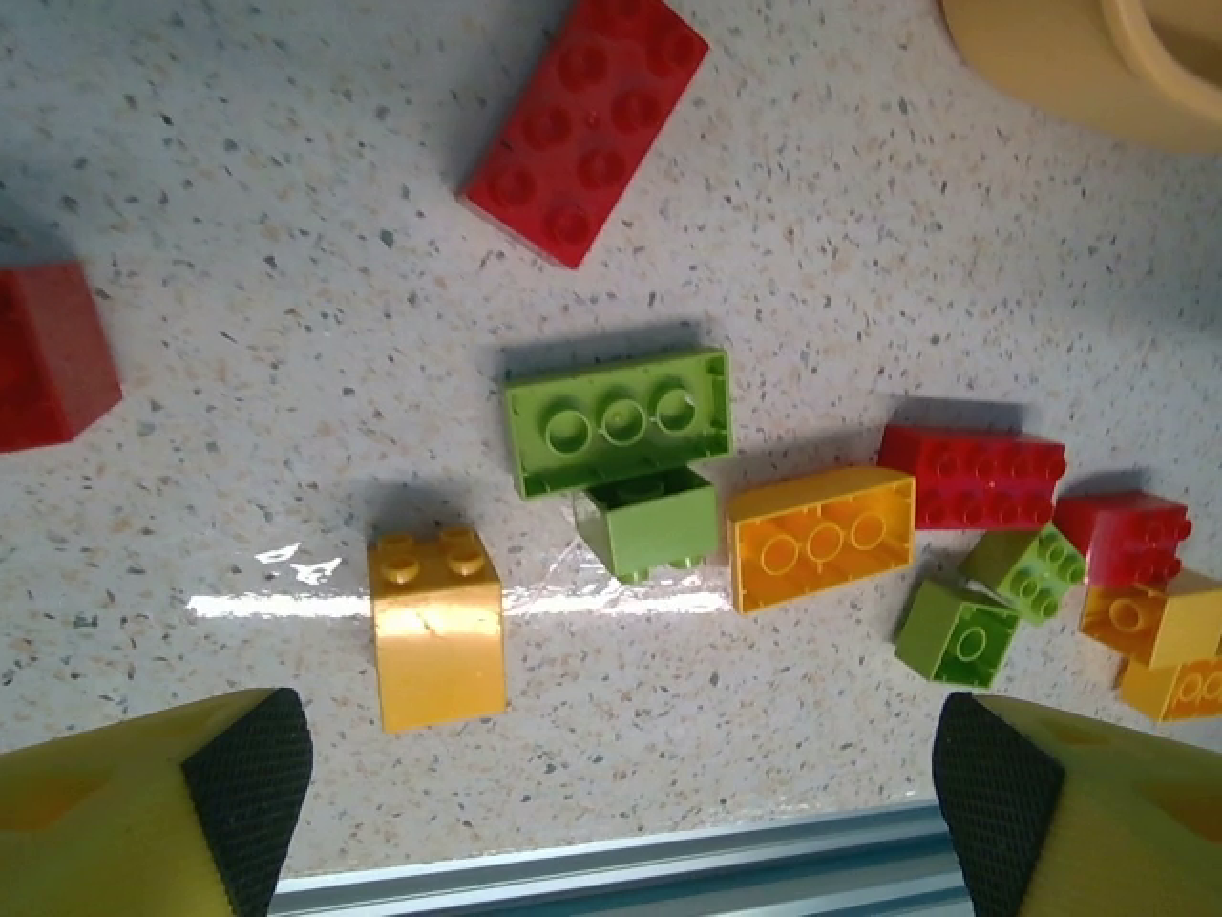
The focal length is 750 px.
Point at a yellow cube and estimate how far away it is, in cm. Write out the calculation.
Position in the image: (440, 627)
Endpoints: (431, 535), (446, 722)
Apparent size = √((446 - 431)² + (722 - 535)²) = 188 px
Physical size ≈ 4.8 cm
Distance = focal length × physical size / apparent size = 750 × 4.8 / 188 = 19.1 cm
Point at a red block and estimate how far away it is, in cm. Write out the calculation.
Position in the image: (974, 478)
Endpoints: (966, 531), (973, 430)
Apparent size = √((973 - 966)² + (531 - 430)²) = 101 px
Physical size ≈ 3.4 cm
Distance = focal length × physical size / apparent size = 750 × 3.4 / 101 = 25.2 cm
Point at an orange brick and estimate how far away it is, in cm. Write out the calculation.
Position in the image: (821, 539)
Endpoints: (807, 474), (835, 587)
Apparent size = √((835 - 807)² + (587 - 474)²) = 116 px
Physical size ≈ 3.7 cm
Distance = focal length × physical size / apparent size = 750 × 3.7 / 116 = 23.9 cm
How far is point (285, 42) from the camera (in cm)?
16.6
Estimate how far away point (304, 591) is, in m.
0.201
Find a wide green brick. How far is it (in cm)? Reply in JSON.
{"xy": [617, 421], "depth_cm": 20.9}
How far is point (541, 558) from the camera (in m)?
0.222
